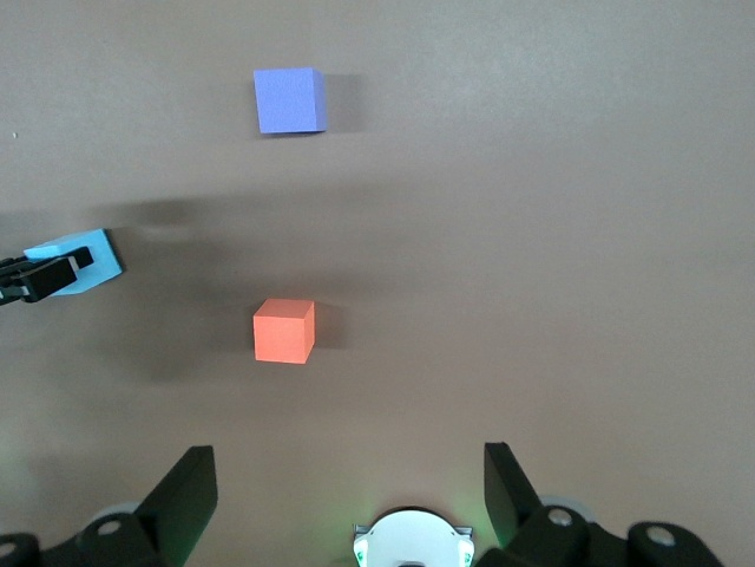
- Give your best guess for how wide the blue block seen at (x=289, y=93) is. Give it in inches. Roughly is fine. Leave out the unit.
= 3
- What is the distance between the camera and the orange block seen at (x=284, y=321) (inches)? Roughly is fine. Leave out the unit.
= 21
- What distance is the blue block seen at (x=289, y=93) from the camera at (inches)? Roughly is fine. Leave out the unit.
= 18
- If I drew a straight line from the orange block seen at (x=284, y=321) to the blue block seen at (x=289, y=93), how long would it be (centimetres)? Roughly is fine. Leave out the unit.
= 25
